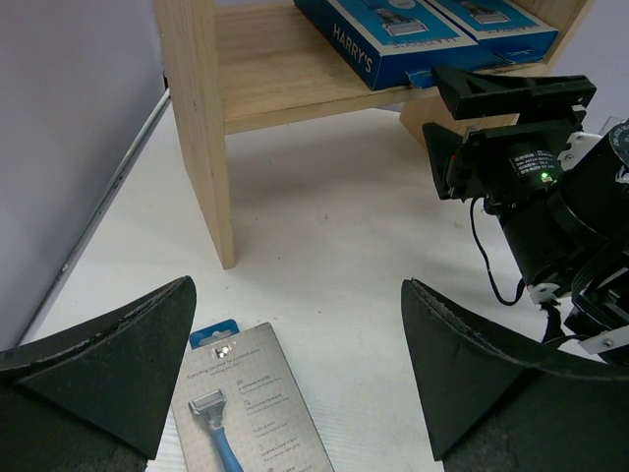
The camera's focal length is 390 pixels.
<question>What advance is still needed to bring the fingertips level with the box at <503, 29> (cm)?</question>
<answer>33.8</answer>
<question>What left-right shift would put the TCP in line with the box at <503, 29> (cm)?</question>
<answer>right 19.6</answer>
